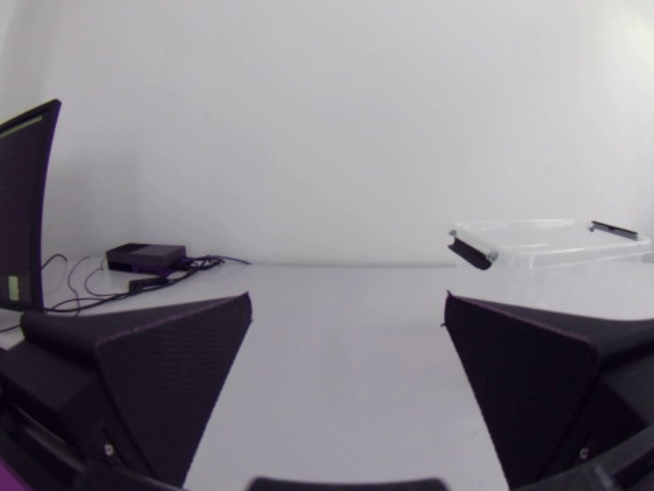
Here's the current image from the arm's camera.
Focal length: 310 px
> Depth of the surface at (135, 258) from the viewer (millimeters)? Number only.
737
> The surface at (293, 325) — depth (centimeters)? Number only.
50.8
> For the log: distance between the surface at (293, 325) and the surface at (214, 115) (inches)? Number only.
24.3
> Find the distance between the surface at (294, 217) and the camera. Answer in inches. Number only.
32.0
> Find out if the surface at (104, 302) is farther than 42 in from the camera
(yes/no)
No
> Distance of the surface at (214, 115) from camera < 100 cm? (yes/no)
Yes
